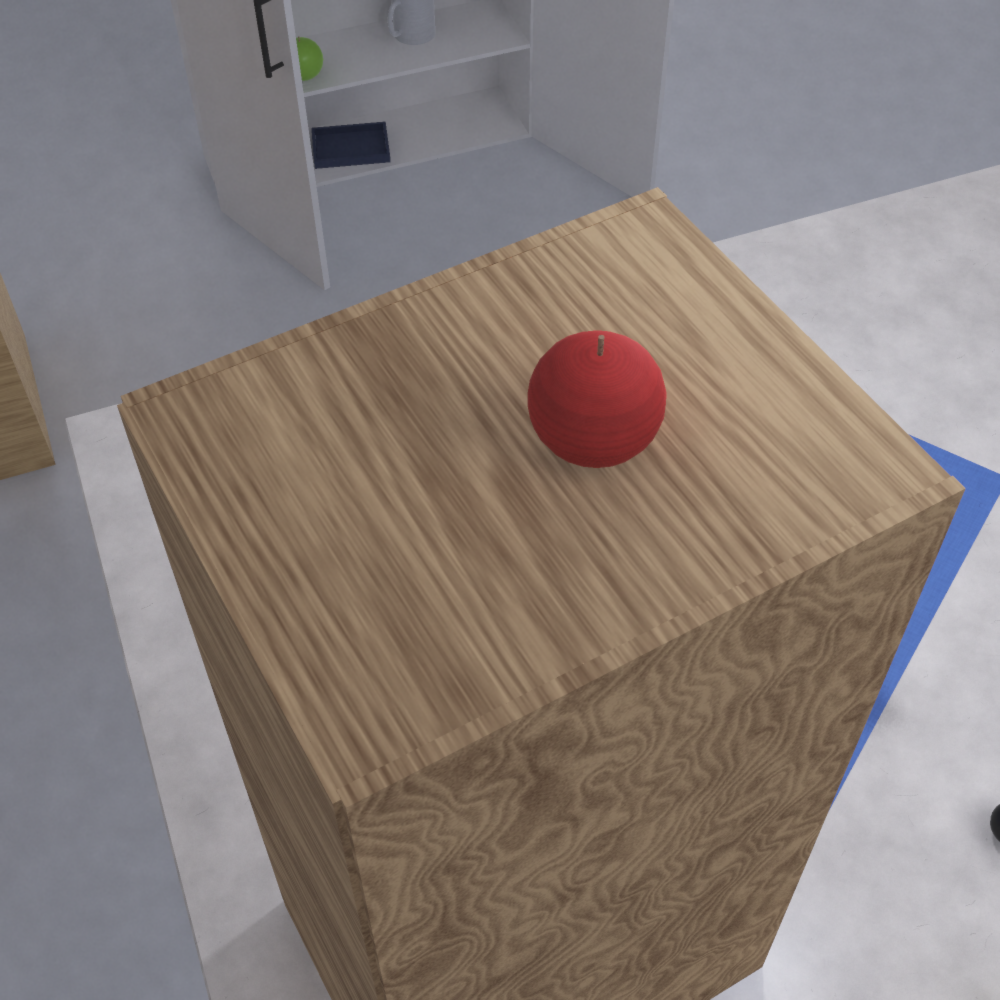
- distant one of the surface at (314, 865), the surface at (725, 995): The surface at (725, 995).
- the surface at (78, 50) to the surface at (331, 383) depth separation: 2.484 meters.
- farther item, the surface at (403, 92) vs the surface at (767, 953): The surface at (403, 92).
